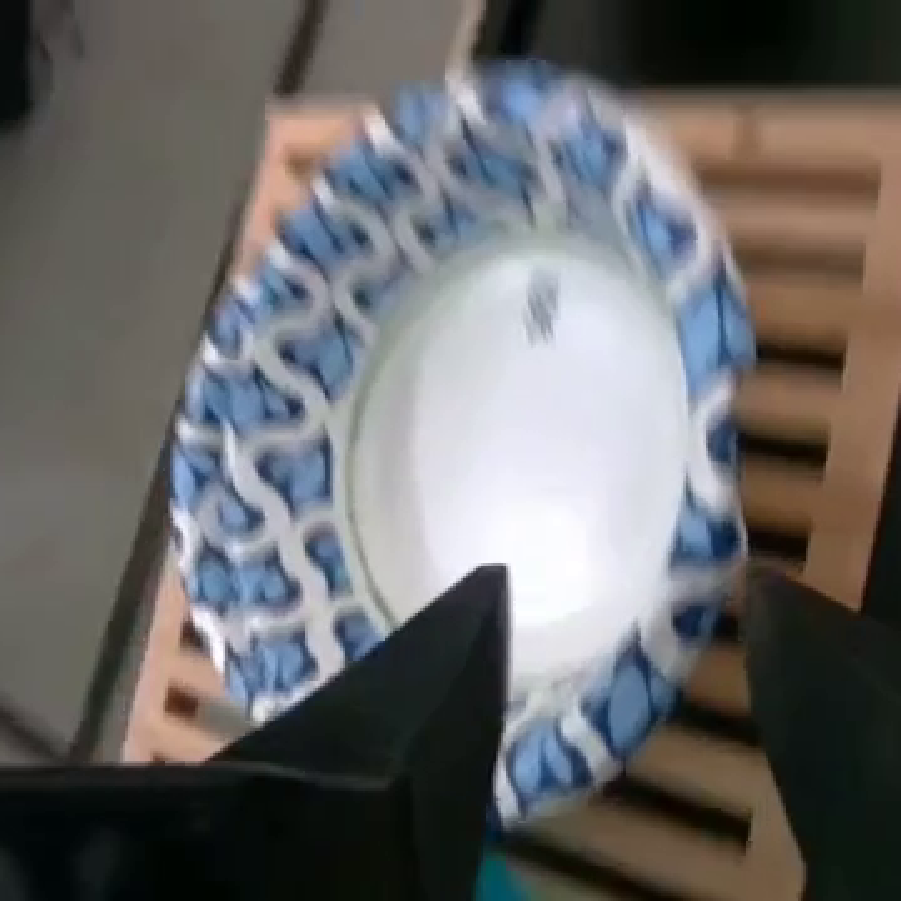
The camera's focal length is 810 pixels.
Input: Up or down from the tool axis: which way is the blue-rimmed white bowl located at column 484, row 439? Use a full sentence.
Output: For pointing at the blue-rimmed white bowl located at column 484, row 439, the required vertical shift in gripper coordinates is down.
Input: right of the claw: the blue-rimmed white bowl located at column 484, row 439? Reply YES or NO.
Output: NO.
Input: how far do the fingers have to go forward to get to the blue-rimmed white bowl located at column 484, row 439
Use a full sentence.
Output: In the gripper's forward direction, the gap from the tips to the blue-rimmed white bowl located at column 484, row 439 measures 149 millimetres.
